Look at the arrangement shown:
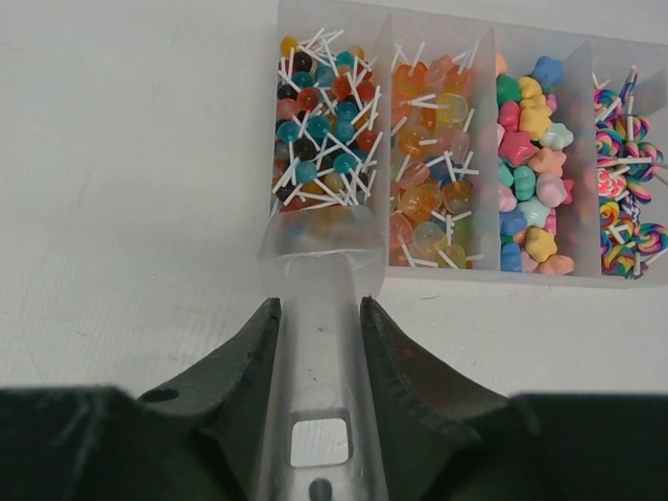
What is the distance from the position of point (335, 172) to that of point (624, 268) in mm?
215

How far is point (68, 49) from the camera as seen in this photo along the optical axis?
31.3cm

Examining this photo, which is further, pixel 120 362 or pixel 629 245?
pixel 629 245

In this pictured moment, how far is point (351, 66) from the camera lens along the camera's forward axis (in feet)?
1.01

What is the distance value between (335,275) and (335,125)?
6.97 inches

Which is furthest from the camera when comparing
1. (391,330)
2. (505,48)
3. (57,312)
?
(505,48)

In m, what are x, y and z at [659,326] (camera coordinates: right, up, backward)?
(0.253, -0.059, -0.351)

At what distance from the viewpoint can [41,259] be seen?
291 mm

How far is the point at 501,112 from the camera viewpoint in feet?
1.04

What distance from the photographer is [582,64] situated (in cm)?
31.7

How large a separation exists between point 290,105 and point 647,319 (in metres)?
0.31

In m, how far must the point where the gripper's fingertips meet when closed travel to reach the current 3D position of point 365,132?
0.18

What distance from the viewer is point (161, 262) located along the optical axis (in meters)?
0.30

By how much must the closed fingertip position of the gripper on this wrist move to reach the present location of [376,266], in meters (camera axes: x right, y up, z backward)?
(0.019, 0.013, -0.011)

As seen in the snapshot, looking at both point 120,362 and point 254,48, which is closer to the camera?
point 120,362

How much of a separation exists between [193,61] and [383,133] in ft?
0.50

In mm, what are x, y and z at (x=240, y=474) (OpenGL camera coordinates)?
(-14, -34, -68)

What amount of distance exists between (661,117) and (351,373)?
34.0 cm

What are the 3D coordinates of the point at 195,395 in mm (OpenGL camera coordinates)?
(-22, -23, -72)

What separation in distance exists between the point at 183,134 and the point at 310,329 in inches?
9.43

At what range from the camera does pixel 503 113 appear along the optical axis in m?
0.32

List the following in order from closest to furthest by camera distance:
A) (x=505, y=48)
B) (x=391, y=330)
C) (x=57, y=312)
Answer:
(x=391, y=330)
(x=57, y=312)
(x=505, y=48)

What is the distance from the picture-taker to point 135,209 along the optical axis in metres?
0.30

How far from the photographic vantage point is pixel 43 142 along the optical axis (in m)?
0.30

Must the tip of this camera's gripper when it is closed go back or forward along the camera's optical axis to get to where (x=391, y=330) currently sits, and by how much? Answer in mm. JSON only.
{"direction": "back", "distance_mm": 37}

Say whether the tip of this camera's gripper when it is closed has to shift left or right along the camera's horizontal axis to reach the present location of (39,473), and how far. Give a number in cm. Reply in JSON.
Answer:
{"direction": "left", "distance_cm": 1.6}

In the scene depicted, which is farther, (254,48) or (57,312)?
(254,48)
